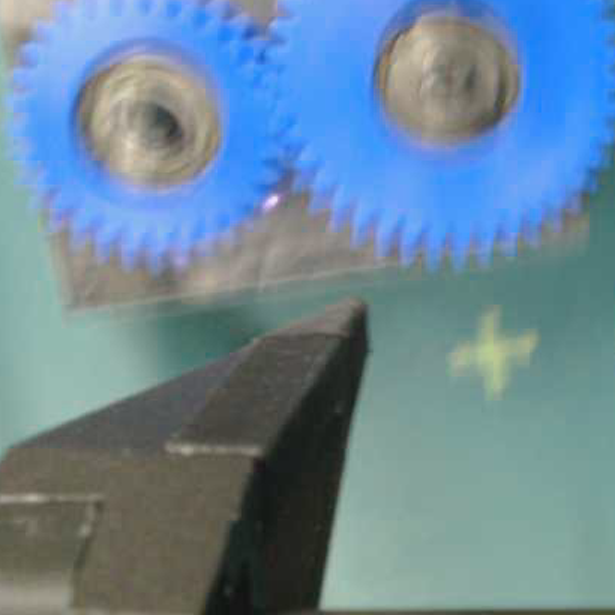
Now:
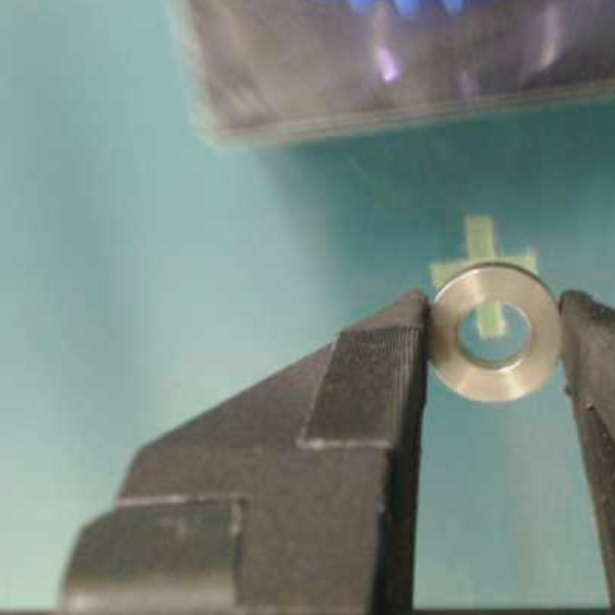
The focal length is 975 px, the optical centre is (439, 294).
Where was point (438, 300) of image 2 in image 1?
moved
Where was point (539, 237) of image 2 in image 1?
hidden
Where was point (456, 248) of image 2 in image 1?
hidden
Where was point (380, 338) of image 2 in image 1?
on the gripper
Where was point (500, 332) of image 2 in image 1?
hidden
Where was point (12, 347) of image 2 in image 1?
out of view
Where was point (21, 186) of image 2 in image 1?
out of view
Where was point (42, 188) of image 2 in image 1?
out of view
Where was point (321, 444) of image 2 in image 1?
on the gripper
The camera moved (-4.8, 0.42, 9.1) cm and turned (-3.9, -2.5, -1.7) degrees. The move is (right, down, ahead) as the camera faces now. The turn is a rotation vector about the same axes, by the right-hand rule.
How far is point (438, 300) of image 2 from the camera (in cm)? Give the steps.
Match in image 1: it moved, so can't triangulate
Depth by eye ≈ 15.4 cm
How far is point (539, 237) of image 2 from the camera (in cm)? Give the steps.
Match in image 1: hidden, so can't triangulate
Depth by eye ≈ 21.2 cm
